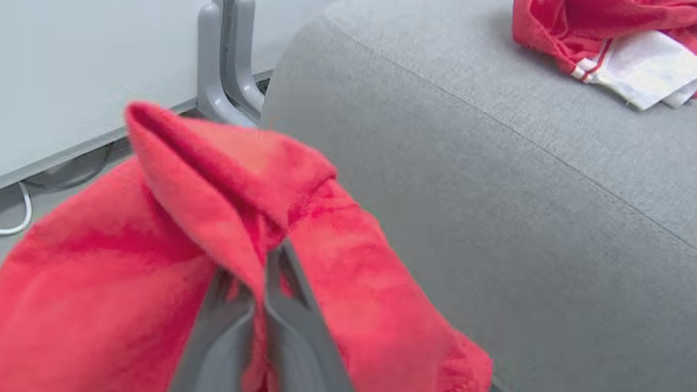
Based on this photo, what's the distance between the point at (548, 7) and the point at (515, 388)? Report lengths in inches.

I get 13.8 inches.

Tell me the distance from the viewpoint to the point at (653, 68). Report lengths in inches.

Around 15.3 inches.

Please report the distance between the lens and the point at (637, 42). Report lengths in inches.

It's 15.9 inches away.

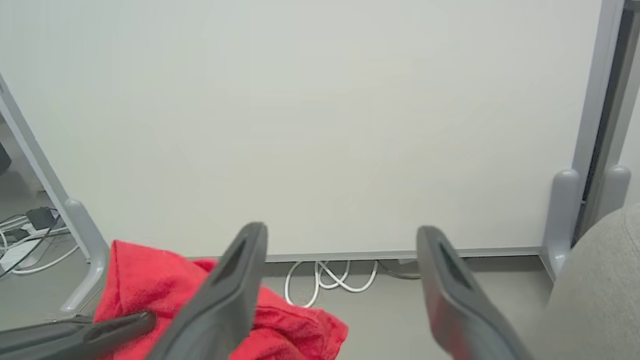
Based on this photo, what's the distance between the point at (129, 209) and the point at (489, 216)? Report lengths in inches.

I get 28.0 inches.

Tell me the distance from the viewpoint to the point at (489, 216). Report lengths in inches.

Around 26.2 inches.

Please report the distance between the lens and the point at (389, 85). Report lengths in inches.

It's 23.0 inches away.

